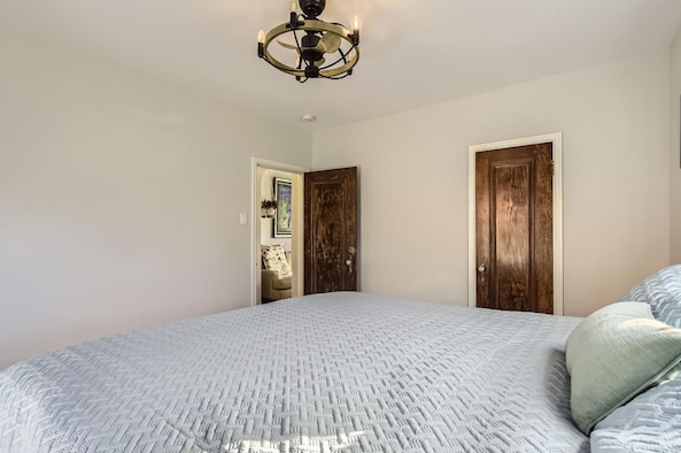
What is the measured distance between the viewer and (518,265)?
9.72 ft

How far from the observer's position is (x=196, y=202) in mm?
3197

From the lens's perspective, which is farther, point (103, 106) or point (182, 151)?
point (182, 151)

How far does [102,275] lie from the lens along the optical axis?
257 centimetres

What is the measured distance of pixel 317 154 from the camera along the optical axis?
14.8 feet

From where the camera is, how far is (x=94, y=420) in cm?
82

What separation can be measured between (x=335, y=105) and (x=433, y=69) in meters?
1.12

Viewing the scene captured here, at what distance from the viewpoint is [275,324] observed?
168 centimetres

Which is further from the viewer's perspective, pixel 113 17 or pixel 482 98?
pixel 482 98

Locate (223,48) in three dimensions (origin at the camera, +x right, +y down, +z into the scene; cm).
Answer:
(-84, -128, 243)

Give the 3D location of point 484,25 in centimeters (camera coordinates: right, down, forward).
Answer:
(92, -128, 216)

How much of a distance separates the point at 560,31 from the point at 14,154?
3.68 m

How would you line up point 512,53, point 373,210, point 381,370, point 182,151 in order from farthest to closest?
point 373,210, point 182,151, point 512,53, point 381,370

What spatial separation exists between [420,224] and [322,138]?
1.81 meters

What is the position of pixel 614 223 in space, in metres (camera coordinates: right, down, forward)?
(2.14, -0.02, 2.61)

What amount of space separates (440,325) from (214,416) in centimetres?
114

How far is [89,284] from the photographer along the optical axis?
2.50 m

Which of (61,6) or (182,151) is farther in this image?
(182,151)

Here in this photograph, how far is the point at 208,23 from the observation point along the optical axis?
213cm

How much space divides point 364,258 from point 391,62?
2160 mm

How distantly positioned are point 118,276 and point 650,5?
4002mm

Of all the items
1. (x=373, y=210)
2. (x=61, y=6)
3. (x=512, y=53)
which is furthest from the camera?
(x=373, y=210)

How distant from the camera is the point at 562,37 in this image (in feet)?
7.56
